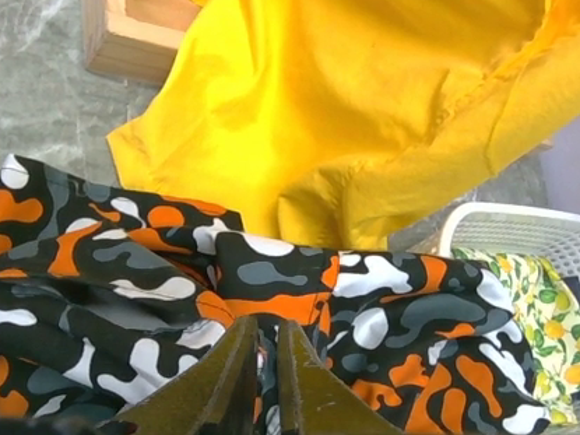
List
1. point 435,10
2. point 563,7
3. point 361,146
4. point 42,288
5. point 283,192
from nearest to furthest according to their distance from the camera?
point 42,288 → point 563,7 → point 435,10 → point 361,146 → point 283,192

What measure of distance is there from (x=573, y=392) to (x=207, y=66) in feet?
1.631

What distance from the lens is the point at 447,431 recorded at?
33.4cm

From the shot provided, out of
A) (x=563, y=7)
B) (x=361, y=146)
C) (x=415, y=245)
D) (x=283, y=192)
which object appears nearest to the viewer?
(x=563, y=7)

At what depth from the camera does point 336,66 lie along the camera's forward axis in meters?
0.365

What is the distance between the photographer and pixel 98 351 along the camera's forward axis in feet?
0.673

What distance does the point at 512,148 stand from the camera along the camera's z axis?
9.80 inches

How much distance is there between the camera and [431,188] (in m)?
0.286

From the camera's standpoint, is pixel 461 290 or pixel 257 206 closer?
pixel 461 290

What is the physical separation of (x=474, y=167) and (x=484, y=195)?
1.413 feet

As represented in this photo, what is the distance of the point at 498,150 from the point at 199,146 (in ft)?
0.743

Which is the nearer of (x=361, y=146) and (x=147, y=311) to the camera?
(x=147, y=311)

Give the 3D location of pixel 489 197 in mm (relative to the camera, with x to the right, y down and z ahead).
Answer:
(245, -23, 673)

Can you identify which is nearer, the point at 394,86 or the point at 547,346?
the point at 394,86

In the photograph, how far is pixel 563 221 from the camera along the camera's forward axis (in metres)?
0.590

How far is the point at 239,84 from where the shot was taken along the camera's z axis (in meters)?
0.419

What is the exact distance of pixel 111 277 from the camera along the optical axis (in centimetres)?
23.5

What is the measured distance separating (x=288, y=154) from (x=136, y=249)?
19.4 centimetres

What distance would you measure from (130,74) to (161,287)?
0.235 m

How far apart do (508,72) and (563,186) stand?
0.618 meters

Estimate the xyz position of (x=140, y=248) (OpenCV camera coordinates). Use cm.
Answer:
(-7.0, 1.5, 25.6)

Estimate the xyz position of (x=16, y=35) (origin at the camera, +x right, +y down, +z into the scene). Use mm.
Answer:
(-186, -123, 379)

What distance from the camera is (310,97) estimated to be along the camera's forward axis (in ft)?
1.292
